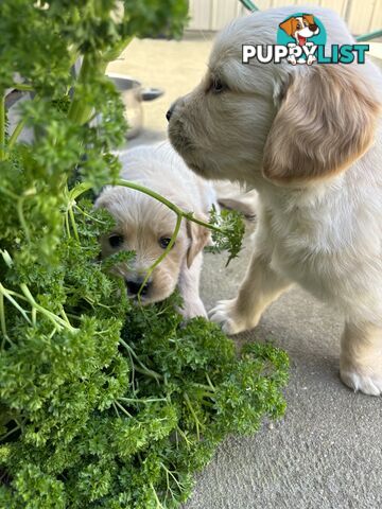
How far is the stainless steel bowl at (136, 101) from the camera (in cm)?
71.0
